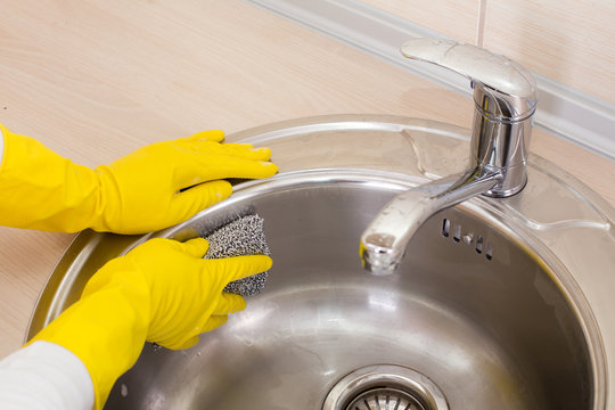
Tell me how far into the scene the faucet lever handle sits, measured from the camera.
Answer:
approx. 36.6 inches
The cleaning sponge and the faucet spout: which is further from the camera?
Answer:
the cleaning sponge
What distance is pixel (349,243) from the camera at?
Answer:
approx. 47.1 inches
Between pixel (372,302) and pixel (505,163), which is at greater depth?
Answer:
pixel (372,302)
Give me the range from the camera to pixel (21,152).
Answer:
approx. 42.0 inches
